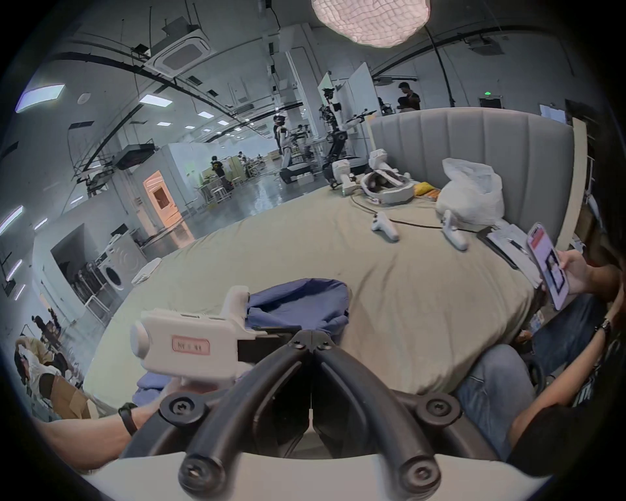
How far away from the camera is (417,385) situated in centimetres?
20.7

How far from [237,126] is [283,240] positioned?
753.3 centimetres

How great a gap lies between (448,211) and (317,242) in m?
0.434

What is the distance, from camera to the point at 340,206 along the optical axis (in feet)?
2.695

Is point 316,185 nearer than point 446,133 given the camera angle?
No

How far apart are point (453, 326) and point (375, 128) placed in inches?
44.51

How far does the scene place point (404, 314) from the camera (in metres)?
0.320

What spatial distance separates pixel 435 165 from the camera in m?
0.623

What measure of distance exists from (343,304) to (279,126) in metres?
4.191

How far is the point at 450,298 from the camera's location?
303 mm

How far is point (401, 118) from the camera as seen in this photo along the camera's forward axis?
2.227ft

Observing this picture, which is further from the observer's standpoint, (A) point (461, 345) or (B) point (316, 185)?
(B) point (316, 185)

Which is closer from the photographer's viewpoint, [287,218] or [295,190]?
[287,218]

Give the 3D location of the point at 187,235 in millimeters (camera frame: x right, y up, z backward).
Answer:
(-2995, 371, -3745)

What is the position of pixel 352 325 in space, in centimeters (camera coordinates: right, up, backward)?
(7.8, -14.6, -34.0)

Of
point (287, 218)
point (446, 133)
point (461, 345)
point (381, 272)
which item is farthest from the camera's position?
point (287, 218)

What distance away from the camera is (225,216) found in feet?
12.154

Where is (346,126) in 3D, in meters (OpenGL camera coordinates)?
(0.467, 1.760, -2.208)

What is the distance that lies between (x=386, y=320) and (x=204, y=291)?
23.24 inches

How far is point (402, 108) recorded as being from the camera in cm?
249.7

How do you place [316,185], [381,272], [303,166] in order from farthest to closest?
[303,166] > [316,185] > [381,272]

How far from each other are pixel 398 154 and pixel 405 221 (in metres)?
0.523

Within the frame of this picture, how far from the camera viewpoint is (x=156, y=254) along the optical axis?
351.2 centimetres
